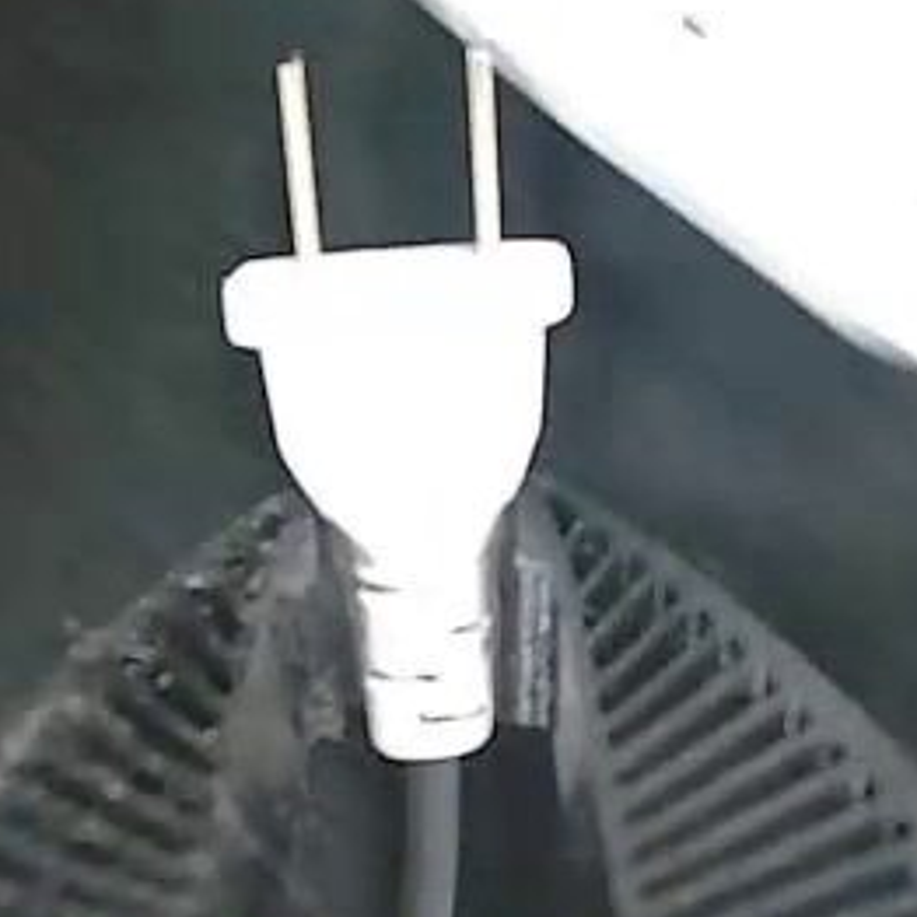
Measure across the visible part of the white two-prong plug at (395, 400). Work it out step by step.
True span ≈ 2.0 cm
Endpoints: (265, 376), (540, 428)
Apparent span = √((540 - 265)² + (428 - 376)²) = 280 px
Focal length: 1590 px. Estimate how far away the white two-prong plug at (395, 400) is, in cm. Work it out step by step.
Distance = focal length × true span / apparent span = 1590 × 2.0 / 280 = 11.4 cm
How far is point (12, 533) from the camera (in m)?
0.125
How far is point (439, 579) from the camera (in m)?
0.118
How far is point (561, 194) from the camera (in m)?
0.125
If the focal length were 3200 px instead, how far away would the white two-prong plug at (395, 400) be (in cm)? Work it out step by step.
Distance = focal length × true span / apparent span = 3200 × 2.0 / 280 = 22.9 cm
